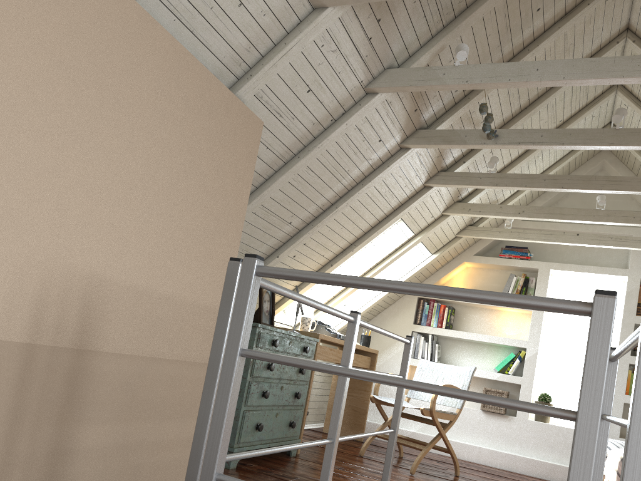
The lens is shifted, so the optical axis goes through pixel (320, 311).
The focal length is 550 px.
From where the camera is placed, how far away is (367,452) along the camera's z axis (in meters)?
4.24

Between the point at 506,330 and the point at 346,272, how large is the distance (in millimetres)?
1747

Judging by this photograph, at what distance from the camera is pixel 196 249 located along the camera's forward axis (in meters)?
1.96

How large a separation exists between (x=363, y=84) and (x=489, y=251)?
10.4 ft

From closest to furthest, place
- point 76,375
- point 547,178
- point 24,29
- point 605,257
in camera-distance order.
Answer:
point 24,29
point 76,375
point 547,178
point 605,257

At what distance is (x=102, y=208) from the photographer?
155cm

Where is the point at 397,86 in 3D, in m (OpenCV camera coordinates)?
(0.34, -0.99, 2.42)

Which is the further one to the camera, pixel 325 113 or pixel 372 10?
pixel 325 113

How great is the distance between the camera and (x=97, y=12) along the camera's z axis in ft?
4.77

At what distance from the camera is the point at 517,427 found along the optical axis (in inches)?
187

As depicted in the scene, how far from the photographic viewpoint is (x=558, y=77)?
2153mm

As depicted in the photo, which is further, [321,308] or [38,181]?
[321,308]

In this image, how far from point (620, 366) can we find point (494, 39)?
300cm

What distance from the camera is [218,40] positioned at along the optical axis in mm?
1889

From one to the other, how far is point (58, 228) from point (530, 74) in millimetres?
1853

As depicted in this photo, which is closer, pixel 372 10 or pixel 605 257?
pixel 372 10

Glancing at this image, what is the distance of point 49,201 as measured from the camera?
55.1 inches

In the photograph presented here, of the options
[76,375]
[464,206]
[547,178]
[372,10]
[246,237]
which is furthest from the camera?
[464,206]

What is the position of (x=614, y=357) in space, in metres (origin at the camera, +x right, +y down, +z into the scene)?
(0.77, 0.12, 1.45)

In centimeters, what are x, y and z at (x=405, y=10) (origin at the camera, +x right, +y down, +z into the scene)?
(35, -122, 223)

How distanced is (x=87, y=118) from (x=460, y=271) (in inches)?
171

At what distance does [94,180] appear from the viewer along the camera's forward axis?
4.98 ft

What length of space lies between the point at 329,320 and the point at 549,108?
8.09ft
